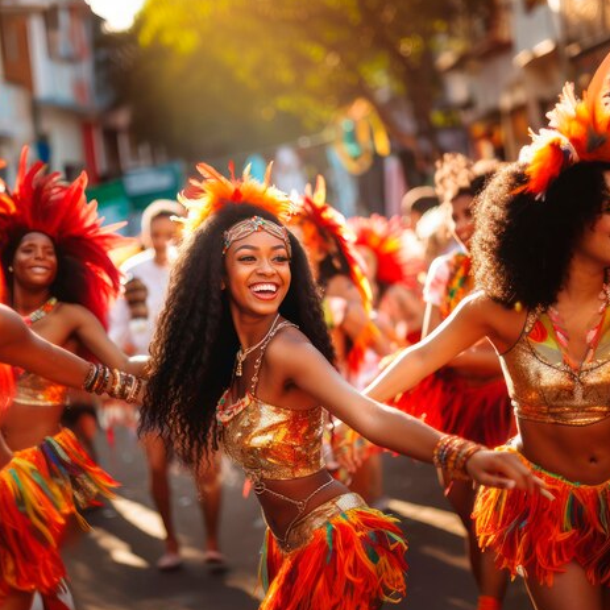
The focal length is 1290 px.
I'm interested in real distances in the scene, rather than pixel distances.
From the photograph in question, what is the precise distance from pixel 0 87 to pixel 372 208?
1012 centimetres

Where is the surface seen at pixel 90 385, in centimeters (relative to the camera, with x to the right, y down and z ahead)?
(-74, 28, 444)

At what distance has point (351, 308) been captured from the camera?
754 centimetres

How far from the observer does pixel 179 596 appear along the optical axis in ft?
24.9

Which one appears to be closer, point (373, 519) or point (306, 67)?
point (373, 519)

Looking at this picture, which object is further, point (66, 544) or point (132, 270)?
point (132, 270)

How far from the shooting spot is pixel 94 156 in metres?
42.1

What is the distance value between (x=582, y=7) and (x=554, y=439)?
21.3 meters

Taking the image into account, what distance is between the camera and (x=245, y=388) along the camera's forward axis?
13.3ft

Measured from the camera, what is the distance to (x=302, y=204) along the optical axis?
23.4 feet

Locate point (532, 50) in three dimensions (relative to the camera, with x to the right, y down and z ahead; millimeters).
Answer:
(4669, -5209, 26688)

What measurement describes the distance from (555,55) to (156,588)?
19748 mm

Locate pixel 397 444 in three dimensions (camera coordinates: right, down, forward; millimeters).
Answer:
(254, 384, 3550)

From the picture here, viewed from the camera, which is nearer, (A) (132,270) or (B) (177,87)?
(A) (132,270)

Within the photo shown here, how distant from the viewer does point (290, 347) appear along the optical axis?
3910 millimetres

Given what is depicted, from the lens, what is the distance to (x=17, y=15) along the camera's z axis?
34.4 m

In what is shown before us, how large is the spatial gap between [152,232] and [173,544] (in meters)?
2.53

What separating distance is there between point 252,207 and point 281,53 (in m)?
22.6

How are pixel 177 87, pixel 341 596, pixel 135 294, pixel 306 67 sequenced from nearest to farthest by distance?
pixel 341 596, pixel 135 294, pixel 306 67, pixel 177 87

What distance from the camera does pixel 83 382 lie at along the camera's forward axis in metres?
4.41

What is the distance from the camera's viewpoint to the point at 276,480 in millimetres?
3932

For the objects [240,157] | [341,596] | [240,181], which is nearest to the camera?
[341,596]

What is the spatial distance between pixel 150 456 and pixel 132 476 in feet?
15.8
